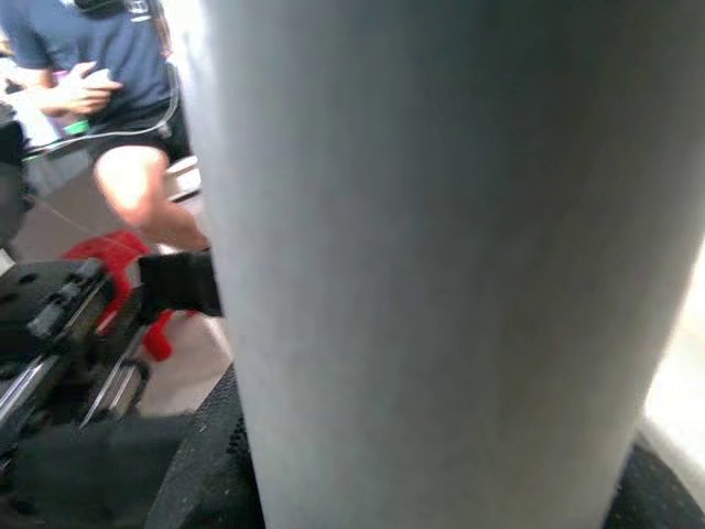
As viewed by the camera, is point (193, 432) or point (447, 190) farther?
point (193, 432)

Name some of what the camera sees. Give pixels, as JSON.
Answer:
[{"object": "seated person", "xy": [111, 99]}]

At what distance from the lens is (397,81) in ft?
0.131

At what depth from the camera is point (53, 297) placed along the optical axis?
0.406 ft

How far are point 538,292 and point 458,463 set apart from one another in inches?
0.94

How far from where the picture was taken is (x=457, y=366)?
0.160 feet

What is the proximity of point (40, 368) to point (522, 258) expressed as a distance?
0.128 metres

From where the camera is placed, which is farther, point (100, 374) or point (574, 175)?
point (100, 374)

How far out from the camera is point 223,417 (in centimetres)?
6.8

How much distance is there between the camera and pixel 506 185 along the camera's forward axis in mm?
42

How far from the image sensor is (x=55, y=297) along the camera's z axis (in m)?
0.124

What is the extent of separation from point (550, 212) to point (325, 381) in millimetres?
31

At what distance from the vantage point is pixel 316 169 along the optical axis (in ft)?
0.145

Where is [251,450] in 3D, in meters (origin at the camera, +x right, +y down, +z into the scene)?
(-0.014, 0.027, 0.063)

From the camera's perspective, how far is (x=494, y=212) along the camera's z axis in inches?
1.67

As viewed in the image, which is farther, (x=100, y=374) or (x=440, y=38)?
(x=100, y=374)

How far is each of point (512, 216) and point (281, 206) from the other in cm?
2.3

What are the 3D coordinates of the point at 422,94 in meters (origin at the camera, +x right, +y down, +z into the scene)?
(0.006, -0.015, 0.040)
